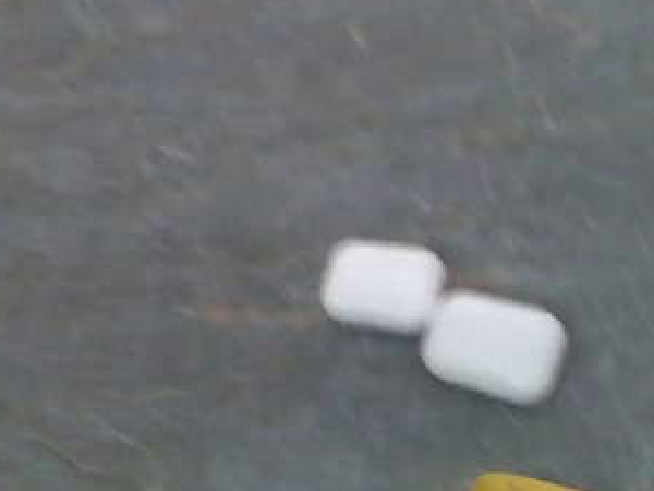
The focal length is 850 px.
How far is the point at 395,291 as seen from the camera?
0.433 meters

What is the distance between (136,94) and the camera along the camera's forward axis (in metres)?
0.599

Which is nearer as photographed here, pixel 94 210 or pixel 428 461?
pixel 428 461

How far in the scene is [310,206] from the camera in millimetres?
501

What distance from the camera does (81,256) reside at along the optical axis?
20.99 inches

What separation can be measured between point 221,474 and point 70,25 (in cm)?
41.5

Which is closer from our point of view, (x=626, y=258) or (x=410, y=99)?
(x=626, y=258)

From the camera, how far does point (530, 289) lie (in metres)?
0.435

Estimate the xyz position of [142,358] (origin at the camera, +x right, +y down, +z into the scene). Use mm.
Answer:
(-105, 64, 478)

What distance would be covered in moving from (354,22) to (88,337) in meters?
0.269

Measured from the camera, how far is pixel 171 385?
1.524ft

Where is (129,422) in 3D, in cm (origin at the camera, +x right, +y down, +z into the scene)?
(-10.8, 9.6, 45.9)

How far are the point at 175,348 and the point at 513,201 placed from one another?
0.198 meters

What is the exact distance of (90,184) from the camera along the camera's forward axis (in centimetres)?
56.5

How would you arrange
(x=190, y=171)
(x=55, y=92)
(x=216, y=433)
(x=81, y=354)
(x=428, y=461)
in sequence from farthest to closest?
(x=55, y=92), (x=190, y=171), (x=81, y=354), (x=216, y=433), (x=428, y=461)

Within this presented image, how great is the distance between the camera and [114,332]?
49.3 cm

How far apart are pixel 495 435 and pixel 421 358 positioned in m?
0.051

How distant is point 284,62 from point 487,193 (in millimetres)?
178

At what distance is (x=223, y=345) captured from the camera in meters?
0.467

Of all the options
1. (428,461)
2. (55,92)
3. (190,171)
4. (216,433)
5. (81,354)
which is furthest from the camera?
(55,92)

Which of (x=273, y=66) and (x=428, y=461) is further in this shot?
(x=273, y=66)

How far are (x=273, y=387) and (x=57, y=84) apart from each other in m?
0.329

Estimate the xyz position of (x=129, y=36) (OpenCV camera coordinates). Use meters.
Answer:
(-0.152, -0.162, 0.639)
